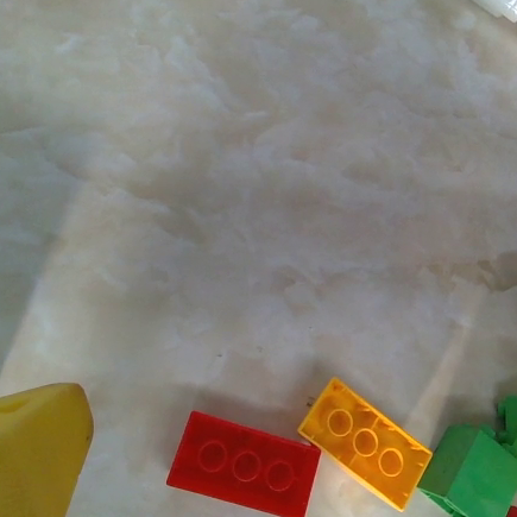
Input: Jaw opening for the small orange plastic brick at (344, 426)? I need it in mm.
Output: around 31 mm
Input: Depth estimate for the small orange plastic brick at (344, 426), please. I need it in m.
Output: around 0.229 m
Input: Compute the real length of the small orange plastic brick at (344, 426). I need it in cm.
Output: around 6.3 cm
